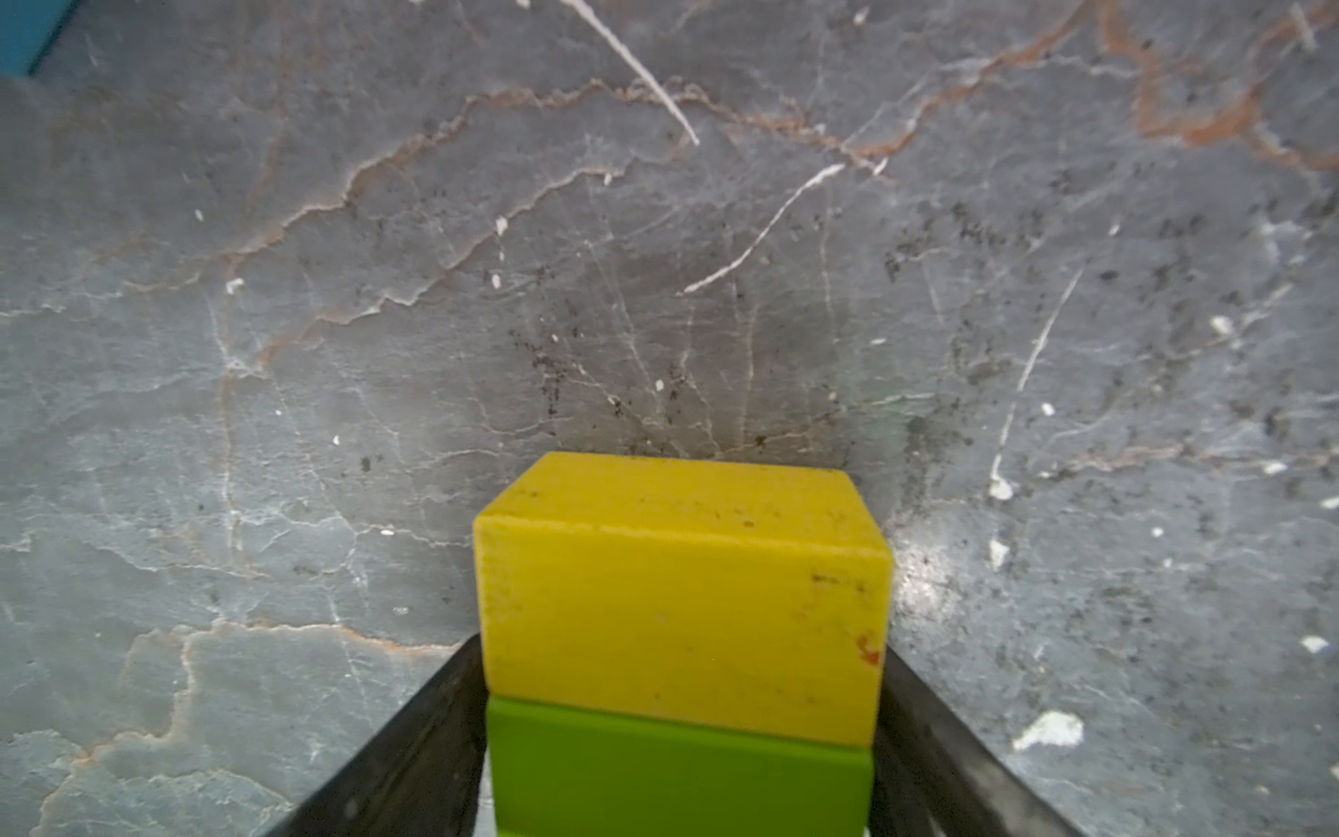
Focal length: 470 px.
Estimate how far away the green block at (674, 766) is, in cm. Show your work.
Actual size ≈ 5.8 cm
Opposite edges: (494, 766), (872, 766)
Size in pixels = 872 − 494 = 378 px
Depth = focal length × actual size ÷ size in pixels = 470 × 5.8 ÷ 378 = 7.2 cm
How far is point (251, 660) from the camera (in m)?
0.121
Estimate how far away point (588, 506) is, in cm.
7.1
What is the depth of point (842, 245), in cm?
8.0
